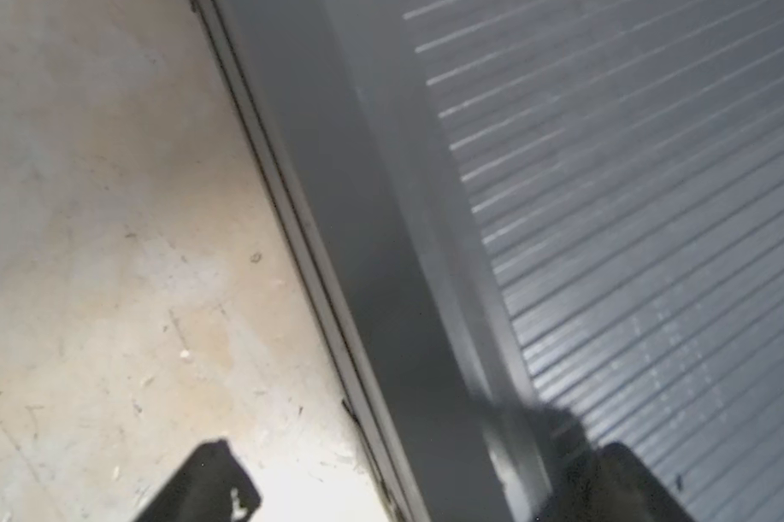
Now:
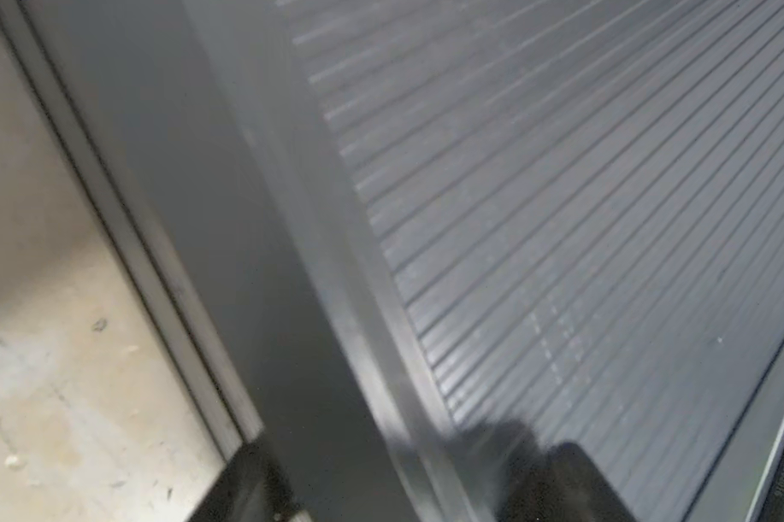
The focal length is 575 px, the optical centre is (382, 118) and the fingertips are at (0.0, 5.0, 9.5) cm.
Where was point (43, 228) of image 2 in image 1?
[219, 171]
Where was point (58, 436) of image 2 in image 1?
[219, 342]
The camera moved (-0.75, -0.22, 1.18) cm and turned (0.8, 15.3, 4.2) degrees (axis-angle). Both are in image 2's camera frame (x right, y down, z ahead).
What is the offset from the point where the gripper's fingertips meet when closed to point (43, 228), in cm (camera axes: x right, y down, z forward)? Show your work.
In image 1: (219, 171)
Lens distortion: small, but non-square pixels can throw off triangulation
Depth ≈ 13.3 cm
Right of the camera ≈ -7.9 cm
Down from the camera ≈ 2.4 cm
Offset = (right, down, depth) − fingertips = (-7.9, 2.4, 13.3) − (0.0, 5.0, 9.5) = (-7.9, -2.6, 3.8) cm
If I closed now, would that point be between the fingertips? no
